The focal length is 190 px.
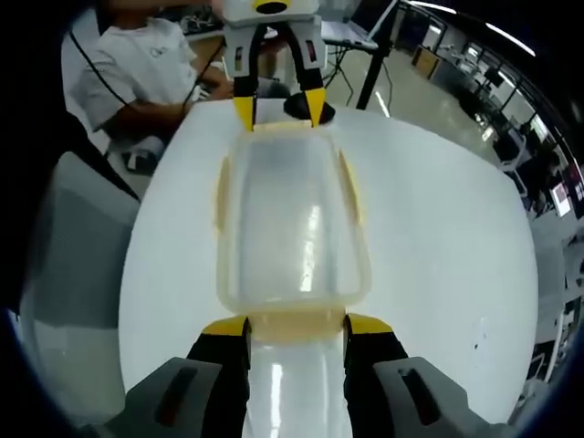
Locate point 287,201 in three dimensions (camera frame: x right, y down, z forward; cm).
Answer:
(-0.8, -2.6, 21.5)

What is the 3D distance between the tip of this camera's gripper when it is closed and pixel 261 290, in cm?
6.7

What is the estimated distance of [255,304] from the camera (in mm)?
171

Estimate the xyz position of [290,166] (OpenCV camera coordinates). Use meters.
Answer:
(-0.005, -0.071, 0.231)

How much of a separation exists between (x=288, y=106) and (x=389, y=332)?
0.371 metres

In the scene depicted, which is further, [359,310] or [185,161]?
[185,161]

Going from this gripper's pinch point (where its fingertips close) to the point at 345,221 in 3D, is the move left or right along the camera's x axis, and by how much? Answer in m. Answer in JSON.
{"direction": "right", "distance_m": 0.045}

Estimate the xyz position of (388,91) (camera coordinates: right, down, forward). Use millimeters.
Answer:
(1206, -1718, 1851)

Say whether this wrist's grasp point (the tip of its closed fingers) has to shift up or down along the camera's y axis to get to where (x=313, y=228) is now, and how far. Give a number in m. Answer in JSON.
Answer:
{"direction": "up", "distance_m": 0.051}

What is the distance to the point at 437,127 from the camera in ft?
5.576

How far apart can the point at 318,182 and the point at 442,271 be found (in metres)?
0.235

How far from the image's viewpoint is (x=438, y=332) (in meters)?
0.193

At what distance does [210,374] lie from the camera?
1.93 inches

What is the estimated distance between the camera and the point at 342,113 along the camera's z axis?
344 millimetres

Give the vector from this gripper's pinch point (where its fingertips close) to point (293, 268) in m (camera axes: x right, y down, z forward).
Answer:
(-0.013, -0.011, 0.061)

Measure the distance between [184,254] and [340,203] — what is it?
200 millimetres

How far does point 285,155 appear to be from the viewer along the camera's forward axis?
0.239 meters

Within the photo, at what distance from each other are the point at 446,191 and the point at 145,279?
53.0 centimetres

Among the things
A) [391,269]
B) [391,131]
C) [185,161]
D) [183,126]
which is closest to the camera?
[391,269]

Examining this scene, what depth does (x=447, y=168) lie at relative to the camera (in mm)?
324

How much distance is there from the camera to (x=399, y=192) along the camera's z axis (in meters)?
0.277

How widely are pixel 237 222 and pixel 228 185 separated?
0.050 metres

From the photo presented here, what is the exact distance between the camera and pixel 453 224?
265mm

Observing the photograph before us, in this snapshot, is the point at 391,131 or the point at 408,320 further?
the point at 391,131

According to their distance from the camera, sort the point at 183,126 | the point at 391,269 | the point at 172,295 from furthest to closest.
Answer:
the point at 183,126 → the point at 391,269 → the point at 172,295

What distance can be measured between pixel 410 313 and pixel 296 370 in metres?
0.162

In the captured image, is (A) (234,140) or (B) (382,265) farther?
(A) (234,140)
